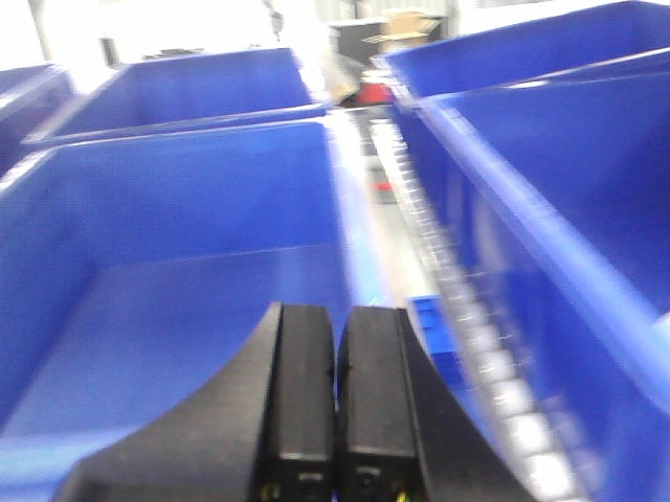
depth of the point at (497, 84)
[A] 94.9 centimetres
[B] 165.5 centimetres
A
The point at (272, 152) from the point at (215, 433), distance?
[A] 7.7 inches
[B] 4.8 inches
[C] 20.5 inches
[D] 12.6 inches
C
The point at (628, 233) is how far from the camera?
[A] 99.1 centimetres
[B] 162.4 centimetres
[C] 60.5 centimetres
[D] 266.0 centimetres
C
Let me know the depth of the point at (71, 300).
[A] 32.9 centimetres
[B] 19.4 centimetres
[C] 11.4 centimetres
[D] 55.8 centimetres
D
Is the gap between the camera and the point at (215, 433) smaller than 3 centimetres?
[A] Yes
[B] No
B
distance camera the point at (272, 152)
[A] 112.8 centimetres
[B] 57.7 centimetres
B
